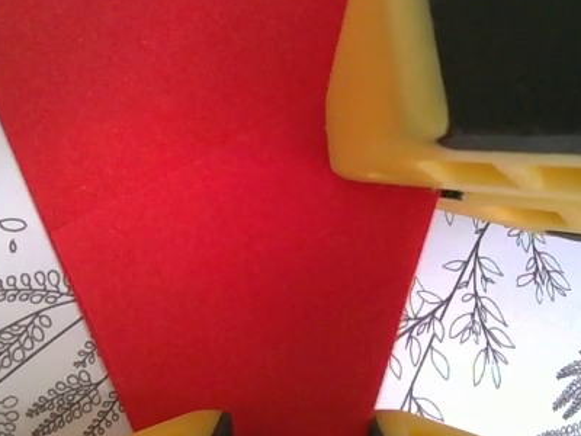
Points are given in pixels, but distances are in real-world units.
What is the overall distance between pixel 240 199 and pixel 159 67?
32mm

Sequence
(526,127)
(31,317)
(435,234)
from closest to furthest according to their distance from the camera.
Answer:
1. (526,127)
2. (31,317)
3. (435,234)

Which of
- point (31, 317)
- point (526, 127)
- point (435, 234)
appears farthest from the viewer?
point (435, 234)

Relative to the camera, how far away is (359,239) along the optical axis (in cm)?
11.2

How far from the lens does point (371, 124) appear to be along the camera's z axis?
0.074m

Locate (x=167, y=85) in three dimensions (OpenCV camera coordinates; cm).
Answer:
(-2.5, -2.7, 11.4)

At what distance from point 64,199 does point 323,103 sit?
5.5cm

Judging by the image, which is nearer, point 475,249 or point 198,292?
point 198,292

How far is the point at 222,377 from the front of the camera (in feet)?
0.340

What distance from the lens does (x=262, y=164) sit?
0.371ft

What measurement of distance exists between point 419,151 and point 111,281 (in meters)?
0.064

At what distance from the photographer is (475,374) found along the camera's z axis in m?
0.124

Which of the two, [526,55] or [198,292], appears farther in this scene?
[198,292]

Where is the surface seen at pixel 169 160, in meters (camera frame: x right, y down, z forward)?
(-0.024, -0.011, 0.110)

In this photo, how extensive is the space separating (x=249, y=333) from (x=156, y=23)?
0.214 feet

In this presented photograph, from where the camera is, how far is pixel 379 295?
0.363 ft

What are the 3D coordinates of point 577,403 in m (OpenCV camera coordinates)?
(0.067, 0.043, 0.130)

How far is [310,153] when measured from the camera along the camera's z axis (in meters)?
0.115

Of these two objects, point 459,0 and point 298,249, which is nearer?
point 459,0

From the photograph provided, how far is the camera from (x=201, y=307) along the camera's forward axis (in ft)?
0.346

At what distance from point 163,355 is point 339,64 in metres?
0.059

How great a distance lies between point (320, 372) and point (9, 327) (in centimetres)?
5.6

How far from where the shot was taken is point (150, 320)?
4.06 inches
